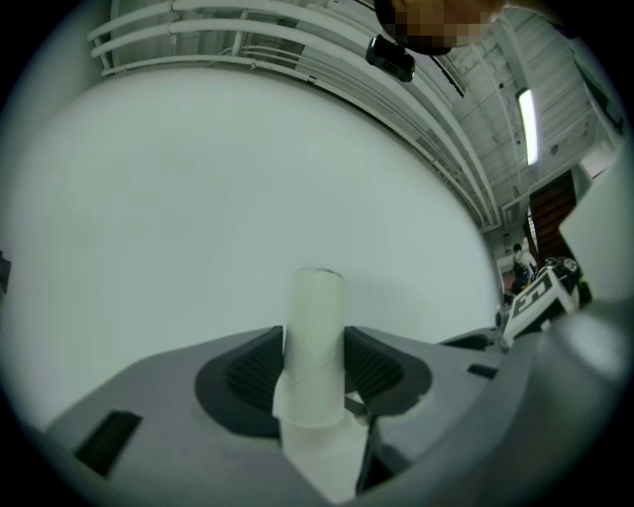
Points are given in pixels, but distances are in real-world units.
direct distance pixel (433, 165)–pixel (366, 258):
175 centimetres
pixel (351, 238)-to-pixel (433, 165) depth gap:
90 centimetres
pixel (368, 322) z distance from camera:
29 centimetres
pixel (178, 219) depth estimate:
20 centimetres
